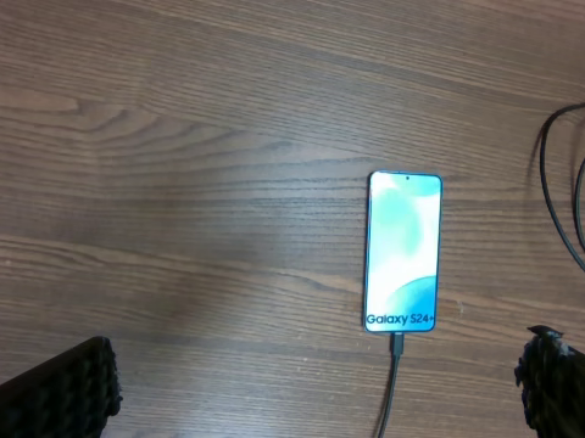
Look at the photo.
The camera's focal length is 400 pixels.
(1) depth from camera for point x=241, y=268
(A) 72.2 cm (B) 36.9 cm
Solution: (B)
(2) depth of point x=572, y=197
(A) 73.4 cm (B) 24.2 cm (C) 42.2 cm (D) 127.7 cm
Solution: (C)
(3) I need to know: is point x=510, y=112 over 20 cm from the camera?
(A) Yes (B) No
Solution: (A)
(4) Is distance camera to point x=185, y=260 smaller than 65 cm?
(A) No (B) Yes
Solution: (B)
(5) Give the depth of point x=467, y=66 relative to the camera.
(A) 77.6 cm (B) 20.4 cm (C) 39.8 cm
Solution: (C)
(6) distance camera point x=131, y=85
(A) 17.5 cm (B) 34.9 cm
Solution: (B)
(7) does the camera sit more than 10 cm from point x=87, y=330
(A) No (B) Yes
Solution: (B)
